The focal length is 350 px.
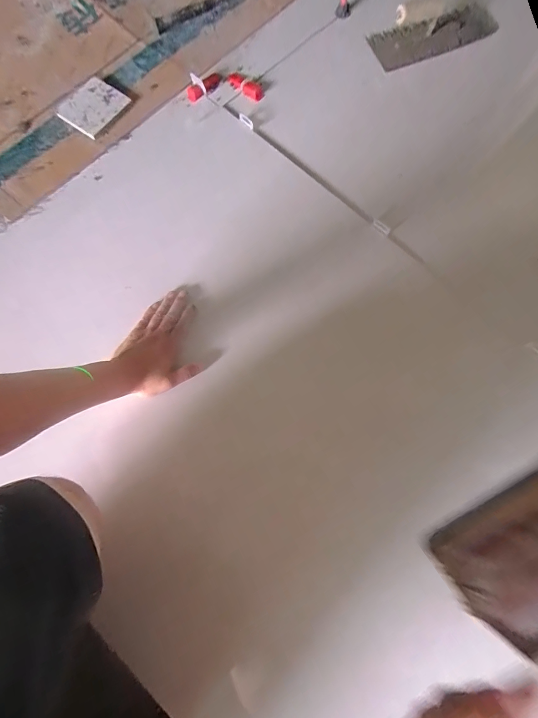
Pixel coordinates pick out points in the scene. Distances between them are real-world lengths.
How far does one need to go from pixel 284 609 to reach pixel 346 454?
0.861 feet

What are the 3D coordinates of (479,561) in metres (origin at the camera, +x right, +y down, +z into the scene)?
(0.169, 0.162, 0.274)

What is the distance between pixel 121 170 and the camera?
675mm

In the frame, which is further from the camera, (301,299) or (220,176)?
(220,176)

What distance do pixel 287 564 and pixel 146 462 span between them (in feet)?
0.942

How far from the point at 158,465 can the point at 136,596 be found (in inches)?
7.79

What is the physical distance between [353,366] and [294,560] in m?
0.339

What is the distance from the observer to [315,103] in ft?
2.325

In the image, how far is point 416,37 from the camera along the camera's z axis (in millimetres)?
774

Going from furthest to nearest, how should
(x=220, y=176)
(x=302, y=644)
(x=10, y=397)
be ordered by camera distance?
(x=220, y=176) → (x=302, y=644) → (x=10, y=397)

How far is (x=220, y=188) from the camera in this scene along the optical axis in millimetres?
693

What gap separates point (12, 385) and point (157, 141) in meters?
0.562

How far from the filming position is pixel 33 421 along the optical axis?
381 mm

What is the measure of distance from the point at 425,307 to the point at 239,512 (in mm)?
480

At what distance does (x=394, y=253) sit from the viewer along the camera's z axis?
0.644 m

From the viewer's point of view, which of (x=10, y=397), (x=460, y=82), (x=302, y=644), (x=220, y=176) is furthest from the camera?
(x=460, y=82)

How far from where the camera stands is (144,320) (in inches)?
22.29

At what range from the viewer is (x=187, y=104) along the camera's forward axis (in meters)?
0.727

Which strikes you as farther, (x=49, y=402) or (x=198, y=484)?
(x=198, y=484)

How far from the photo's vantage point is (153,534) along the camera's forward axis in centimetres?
54.8

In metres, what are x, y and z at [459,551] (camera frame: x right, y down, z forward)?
(0.158, 0.160, 0.285)

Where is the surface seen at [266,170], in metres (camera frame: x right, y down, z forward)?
(-0.003, -0.378, 0.709)

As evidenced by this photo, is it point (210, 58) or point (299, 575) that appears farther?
point (210, 58)
